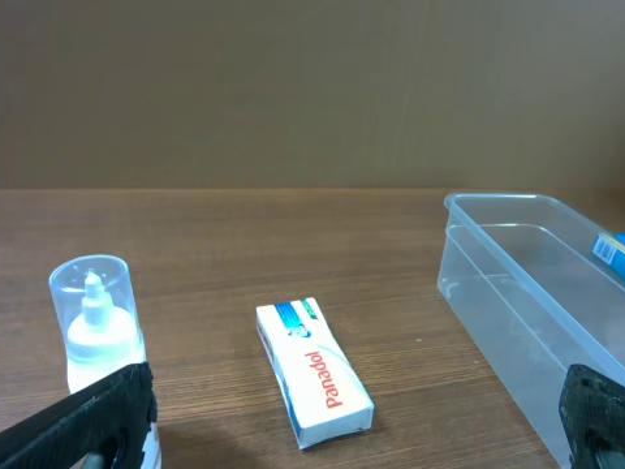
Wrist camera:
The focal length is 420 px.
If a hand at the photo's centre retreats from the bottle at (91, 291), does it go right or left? right
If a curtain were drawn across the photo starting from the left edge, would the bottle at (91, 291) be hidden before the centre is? yes
